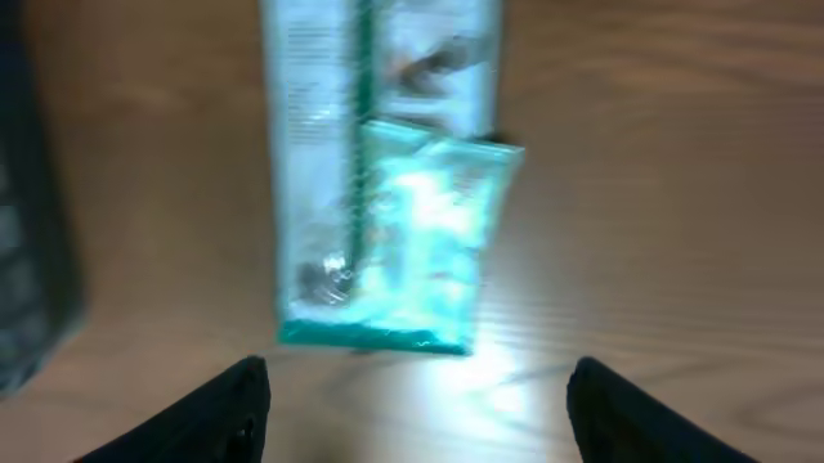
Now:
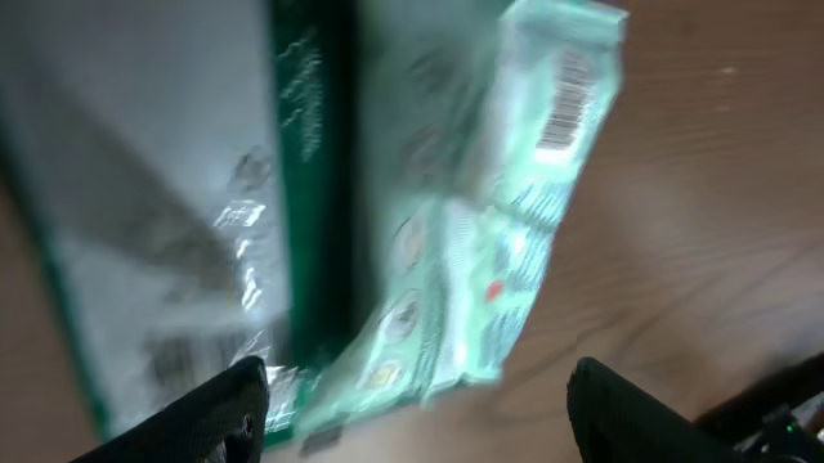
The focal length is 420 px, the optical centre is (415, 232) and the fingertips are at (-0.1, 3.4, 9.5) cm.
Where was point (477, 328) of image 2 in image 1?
[430, 294]
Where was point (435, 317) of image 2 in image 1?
[402, 277]
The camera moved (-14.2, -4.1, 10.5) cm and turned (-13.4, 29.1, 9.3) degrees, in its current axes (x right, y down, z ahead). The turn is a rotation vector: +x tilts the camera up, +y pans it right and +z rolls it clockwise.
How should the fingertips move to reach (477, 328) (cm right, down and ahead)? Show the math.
Match in image 1: (430, 294)
Lens distortion: small
With the camera's turn undone = (430, 294) rotated by (13.4, -29.1, -9.3) degrees = (204, 210)
Shift in x = 204 - 477 = -273 px
Pixels from centre = 204 - 415 = -211 px
Depth = (focal length * move right - pixels from centre * move ahead) / shift = (420 * (-14.2) - (-211) * 10.5) / (-273) = (-5964 - (-2215.5)) / (-273) = -3748.5 / (-273) = 13.7 cm
Right of the camera = (x - centre x) * depth / focal length = (477 - 415) * 13.7 / 420 = 2.0 cm
Down from the camera = (y - centre y) * depth / focal length = (328 - 232) * 13.7 / 420 = 3.1 cm
From the fingertips = (right, down, depth) - fingertips = (2.0, 3.1, 13.7) - (-0.1, 3.4, 9.5) = (2.1, -0.3, 4.2) cm
Between the fingers? no
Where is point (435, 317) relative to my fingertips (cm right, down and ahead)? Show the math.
Match in image 1: (402, 277)
Lens distortion: small
With the camera's turn undone = (402, 277) rotated by (13.4, -29.1, -9.3) degrees = (164, 197)
Shift in x = 164 - 435 = -271 px
Pixels from centre = 164 - 415 = -251 px
Depth = (focal length * move right - pixels from centre * move ahead) / shift = (420 * (-14.2) - (-251) * 10.5) / (-271) = (-5964 - (-2635.5)) / (-271) = -3328.5 / (-271) = 12.3 cm
Right of the camera = (x - centre x) * depth / focal length = (435 - 415) * 12.3 / 420 = 0.6 cm
Down from the camera = (y - centre y) * depth / focal length = (317 - 232) * 12.3 / 420 = 2.5 cm
From the fingertips = (right, down, depth) - fingertips = (0.6, 2.5, 12.3) - (-0.1, 3.4, 9.5) = (0.7, -0.9, 2.8) cm
Between the fingers? no
